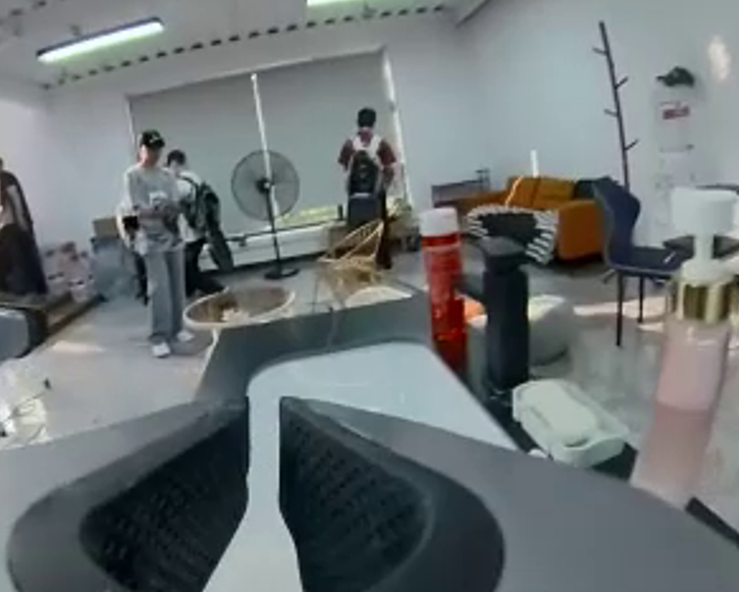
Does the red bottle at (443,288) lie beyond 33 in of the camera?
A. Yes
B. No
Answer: B.
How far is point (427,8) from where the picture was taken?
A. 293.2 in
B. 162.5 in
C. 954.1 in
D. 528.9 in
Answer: B.
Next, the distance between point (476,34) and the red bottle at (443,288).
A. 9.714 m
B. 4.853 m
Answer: B.
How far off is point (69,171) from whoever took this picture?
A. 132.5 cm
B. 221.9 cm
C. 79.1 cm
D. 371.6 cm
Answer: D.
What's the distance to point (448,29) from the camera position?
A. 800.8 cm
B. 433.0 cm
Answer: B.
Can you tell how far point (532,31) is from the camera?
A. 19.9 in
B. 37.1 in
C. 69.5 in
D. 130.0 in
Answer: D.
